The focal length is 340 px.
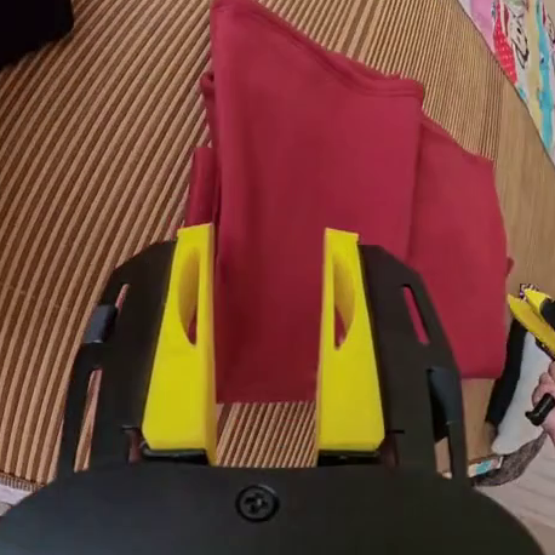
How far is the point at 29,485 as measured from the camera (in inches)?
8.39

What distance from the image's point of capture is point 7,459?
0.211 meters

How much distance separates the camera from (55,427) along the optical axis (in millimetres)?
234

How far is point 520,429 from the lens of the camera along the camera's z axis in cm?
67.7

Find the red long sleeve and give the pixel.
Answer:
(316,164)

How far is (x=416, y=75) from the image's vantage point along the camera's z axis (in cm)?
41.2

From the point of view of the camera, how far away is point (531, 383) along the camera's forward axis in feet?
2.212
